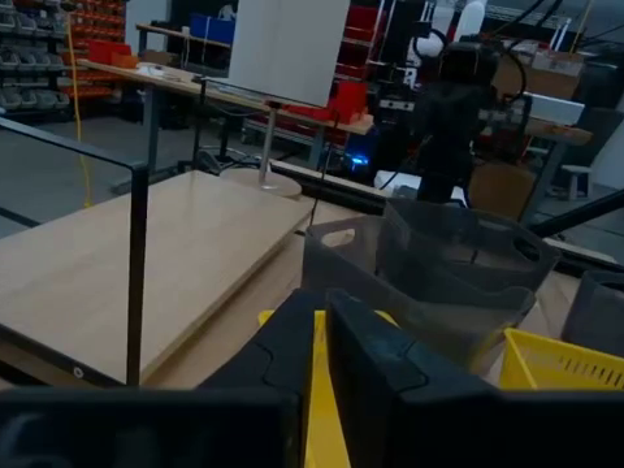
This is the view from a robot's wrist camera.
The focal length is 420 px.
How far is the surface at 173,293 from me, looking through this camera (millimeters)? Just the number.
350
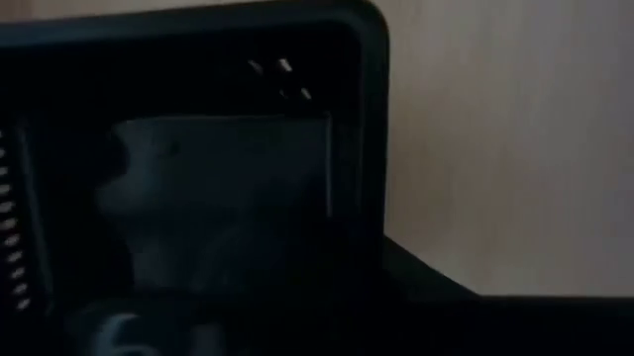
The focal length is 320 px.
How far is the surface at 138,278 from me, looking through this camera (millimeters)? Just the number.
150
